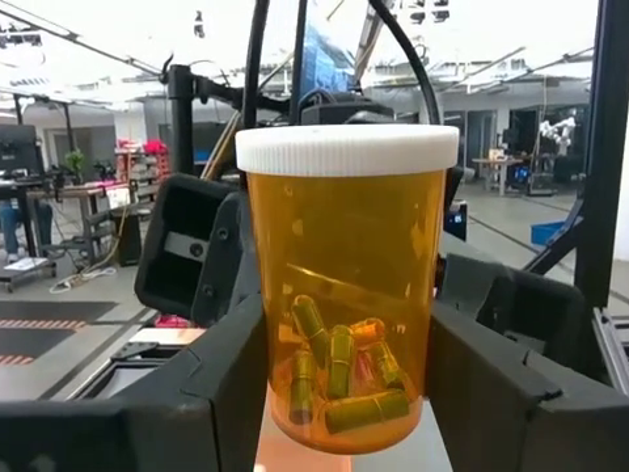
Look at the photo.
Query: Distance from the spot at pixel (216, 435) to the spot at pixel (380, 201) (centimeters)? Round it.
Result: 5
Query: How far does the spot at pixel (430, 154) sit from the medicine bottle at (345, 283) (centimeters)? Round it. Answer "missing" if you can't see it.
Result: 3
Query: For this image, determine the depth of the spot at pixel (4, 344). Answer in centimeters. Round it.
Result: 266
